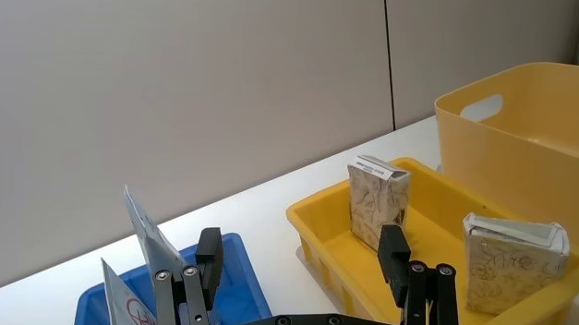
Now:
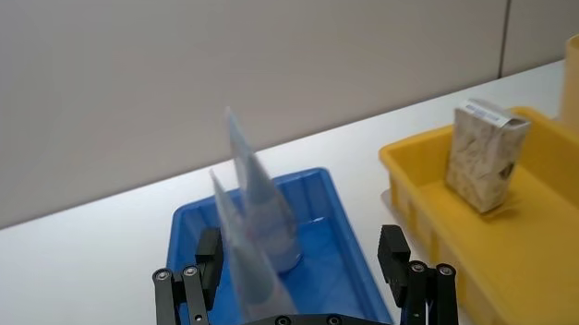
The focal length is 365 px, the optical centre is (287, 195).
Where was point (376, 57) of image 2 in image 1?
[279, 120]
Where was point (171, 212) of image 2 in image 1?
[77, 296]
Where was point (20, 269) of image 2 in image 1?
out of view
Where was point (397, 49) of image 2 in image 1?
[298, 111]
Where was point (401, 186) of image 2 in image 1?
[310, 243]
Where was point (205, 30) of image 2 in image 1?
[104, 107]
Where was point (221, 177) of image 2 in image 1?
[134, 251]
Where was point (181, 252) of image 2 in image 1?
out of view
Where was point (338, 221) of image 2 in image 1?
[250, 286]
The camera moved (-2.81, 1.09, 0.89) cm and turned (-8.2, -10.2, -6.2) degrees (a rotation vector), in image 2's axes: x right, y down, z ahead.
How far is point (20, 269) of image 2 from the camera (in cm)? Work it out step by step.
Same point in image 1: out of view, so can't triangulate
Depth ≈ 48.8 cm
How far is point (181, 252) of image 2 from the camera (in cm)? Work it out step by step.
Same point in image 1: out of view, so can't triangulate
Depth ≈ 39.0 cm
